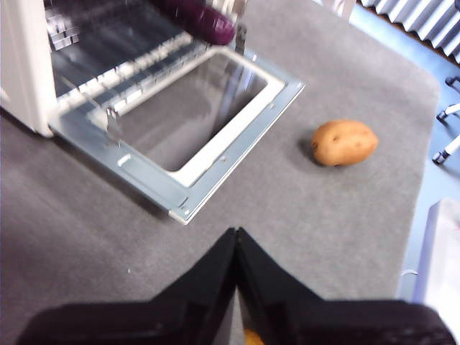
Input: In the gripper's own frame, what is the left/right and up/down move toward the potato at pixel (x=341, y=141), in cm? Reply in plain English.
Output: To center the potato at pixel (x=341, y=141) on the tool axis, the gripper moves 13.4 cm to the right and 3.8 cm down.
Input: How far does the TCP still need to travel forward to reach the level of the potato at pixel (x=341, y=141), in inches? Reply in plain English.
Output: Only counting the approach direction, the potato at pixel (x=341, y=141) is forward of the fingertip plane by 11.8 in.
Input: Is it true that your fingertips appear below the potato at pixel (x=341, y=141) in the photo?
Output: Yes.
